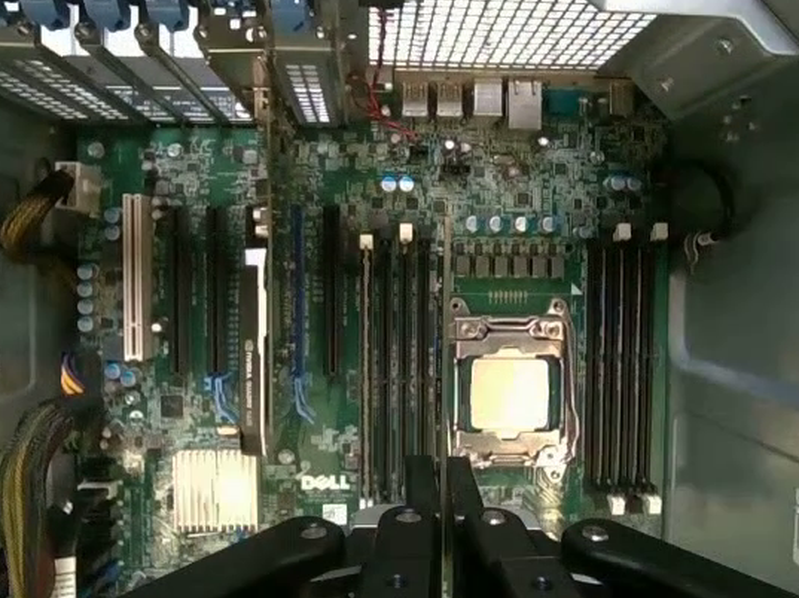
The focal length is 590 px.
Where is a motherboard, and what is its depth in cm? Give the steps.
Position in the image: (316, 307)
Edge pixels: (100, 360), (663, 310)
Apparent size = √((663 - 100)² + (360 - 310)²) = 565 px
Actual size ≈ 30.7 cm
Depth = focal length · actual size / apparent size = 590 · 30.7 / 565 = 32.1 cm
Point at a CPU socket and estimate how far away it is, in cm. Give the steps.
Position in the image: (515, 381)
Edge pixels: (514, 316), (515, 464)
Apparent size = √((515 - 514)² + (464 - 316)²) = 148 px
Actual size ≈ 8.1 cm
Depth = focal length · actual size / apparent size = 590 · 8.1 / 148 = 32.3 cm
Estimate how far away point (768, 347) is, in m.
0.248
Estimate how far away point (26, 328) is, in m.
0.278
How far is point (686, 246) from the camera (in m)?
0.309
